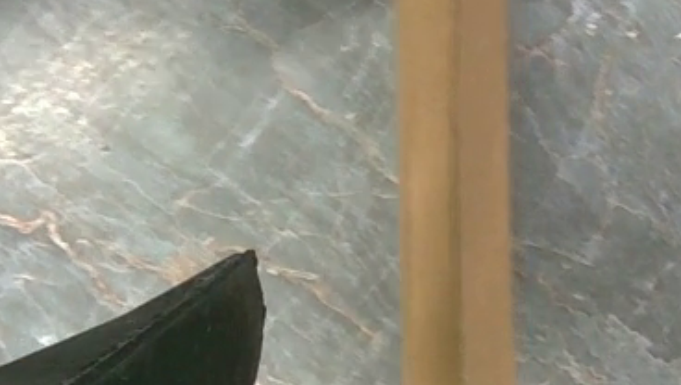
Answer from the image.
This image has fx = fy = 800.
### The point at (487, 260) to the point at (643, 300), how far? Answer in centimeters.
12.0 cm.

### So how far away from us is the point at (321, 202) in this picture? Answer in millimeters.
281 mm.

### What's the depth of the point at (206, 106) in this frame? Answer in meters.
0.279 m.

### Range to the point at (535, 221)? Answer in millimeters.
280 mm.

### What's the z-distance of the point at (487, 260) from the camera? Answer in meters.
0.191 m.

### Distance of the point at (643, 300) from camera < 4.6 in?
No.

